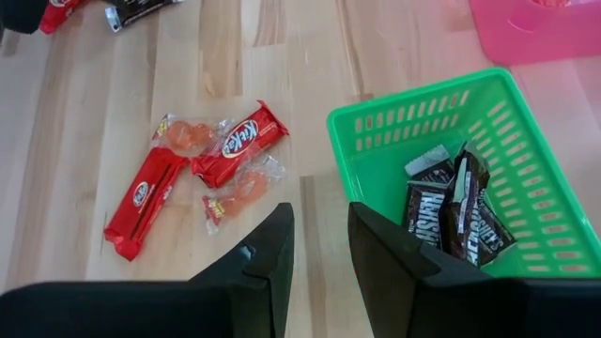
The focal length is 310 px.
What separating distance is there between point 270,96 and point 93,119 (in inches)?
6.74

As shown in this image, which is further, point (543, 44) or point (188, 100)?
point (188, 100)

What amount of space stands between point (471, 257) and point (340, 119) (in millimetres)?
111

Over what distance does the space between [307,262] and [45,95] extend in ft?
1.01

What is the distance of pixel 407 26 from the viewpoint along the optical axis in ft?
0.87

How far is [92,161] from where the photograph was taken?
0.891 ft

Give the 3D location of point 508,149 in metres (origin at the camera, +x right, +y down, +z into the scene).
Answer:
(0.129, -0.011, 0.187)

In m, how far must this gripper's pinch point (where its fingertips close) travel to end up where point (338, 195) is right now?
0.12

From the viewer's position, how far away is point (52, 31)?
0.32 meters

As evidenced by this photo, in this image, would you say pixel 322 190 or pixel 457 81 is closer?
pixel 457 81

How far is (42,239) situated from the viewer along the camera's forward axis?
0.839 ft

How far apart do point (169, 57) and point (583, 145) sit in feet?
1.14

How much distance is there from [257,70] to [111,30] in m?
0.17

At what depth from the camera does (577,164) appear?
212 millimetres

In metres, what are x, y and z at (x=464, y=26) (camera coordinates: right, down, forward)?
(0.140, -0.119, 0.257)

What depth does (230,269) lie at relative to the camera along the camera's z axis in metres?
0.06

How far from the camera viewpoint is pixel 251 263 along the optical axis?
6.4cm

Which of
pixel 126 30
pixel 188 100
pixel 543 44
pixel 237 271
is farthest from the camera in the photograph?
pixel 126 30

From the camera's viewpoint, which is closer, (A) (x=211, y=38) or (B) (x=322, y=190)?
(B) (x=322, y=190)

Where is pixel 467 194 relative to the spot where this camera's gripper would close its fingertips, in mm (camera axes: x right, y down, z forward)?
(91, -2, 75)

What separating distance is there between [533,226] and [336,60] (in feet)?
0.61

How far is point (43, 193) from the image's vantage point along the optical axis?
0.883ft

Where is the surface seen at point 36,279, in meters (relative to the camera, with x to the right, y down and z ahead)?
(-0.214, 0.091, 0.246)

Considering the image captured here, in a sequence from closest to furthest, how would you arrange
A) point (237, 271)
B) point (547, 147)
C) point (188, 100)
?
point (237, 271), point (547, 147), point (188, 100)

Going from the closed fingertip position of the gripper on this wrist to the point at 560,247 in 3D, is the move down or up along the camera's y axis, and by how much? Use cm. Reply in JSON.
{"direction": "down", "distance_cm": 2.5}

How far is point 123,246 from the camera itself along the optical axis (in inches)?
9.27

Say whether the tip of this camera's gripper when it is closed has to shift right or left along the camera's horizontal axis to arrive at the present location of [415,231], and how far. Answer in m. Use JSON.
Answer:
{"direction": "right", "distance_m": 0.066}
